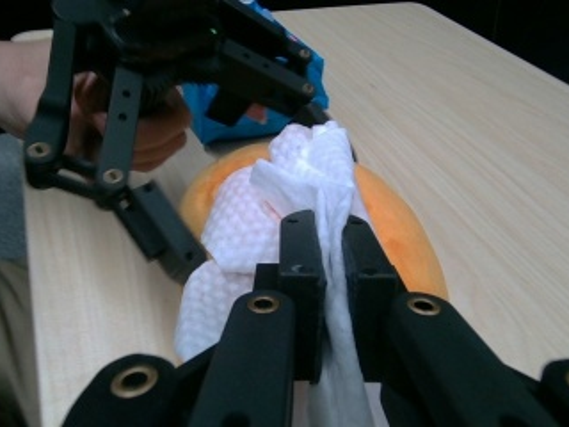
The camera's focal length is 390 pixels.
<question>If I'm looking through this camera, how far away is point (338, 228)? I need it in inches. A rough figure will do.</question>
<answer>4 inches</answer>
<question>Looking at this photo, is point (511, 112) or point (404, 386) farther from where the picture was taken?</question>
<answer>Point (511, 112)</answer>
<question>In terms of depth, which comes first from the camera: point (125, 104) or point (8, 153)?</question>
<answer>Point (125, 104)</answer>
<question>I'm trying to figure out if point (360, 408) or point (393, 52) is closer to the camera. Which?</question>
<answer>Point (360, 408)</answer>
